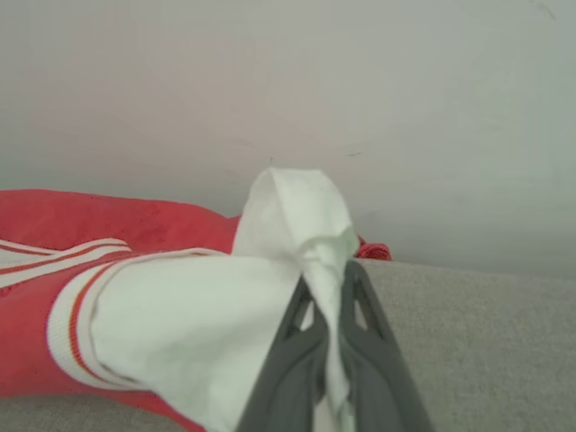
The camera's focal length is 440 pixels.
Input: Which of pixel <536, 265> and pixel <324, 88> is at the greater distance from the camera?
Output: Pixel <536, 265>
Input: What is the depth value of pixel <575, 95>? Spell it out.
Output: Twenty-nine centimetres
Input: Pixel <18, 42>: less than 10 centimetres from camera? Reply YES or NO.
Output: NO
